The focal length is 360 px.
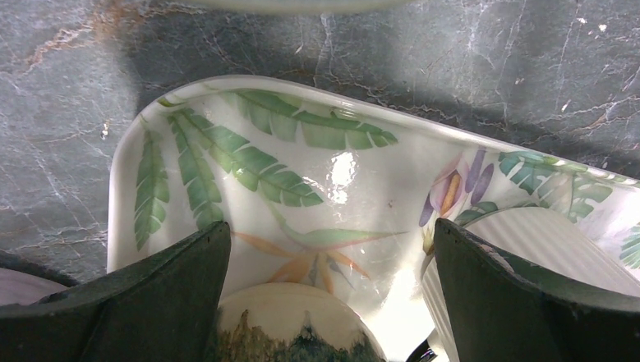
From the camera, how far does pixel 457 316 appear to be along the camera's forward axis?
0.12m

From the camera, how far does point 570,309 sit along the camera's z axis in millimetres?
60

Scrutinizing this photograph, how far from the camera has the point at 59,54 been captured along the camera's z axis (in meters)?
0.11

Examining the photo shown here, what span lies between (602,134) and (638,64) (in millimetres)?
33

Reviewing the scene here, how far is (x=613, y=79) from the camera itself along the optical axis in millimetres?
144

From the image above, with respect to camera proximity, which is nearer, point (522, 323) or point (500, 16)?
point (522, 323)

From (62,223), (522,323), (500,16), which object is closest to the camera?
(522,323)

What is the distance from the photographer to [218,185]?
0.456 ft

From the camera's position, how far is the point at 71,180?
13.3 cm

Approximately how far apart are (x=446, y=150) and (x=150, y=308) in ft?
0.40

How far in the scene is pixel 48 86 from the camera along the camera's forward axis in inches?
4.44

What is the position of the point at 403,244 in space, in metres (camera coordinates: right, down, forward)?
(0.042, 0.032, 0.176)

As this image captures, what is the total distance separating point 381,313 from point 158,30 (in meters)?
0.18

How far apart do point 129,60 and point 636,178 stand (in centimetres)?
24.5

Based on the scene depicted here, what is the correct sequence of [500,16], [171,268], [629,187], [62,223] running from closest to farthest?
[171,268] < [500,16] < [62,223] < [629,187]

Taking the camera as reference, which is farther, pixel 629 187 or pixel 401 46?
pixel 629 187

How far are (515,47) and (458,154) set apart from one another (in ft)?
0.15

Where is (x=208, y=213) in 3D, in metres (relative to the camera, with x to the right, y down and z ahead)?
(-0.045, 0.013, 0.146)

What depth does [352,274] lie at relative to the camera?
0.18m

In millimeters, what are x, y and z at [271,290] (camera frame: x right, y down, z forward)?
(-21, 47, 154)

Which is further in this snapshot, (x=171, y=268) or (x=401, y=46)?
(x=401, y=46)

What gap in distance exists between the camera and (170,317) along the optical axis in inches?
3.79

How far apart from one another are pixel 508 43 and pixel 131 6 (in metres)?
0.13
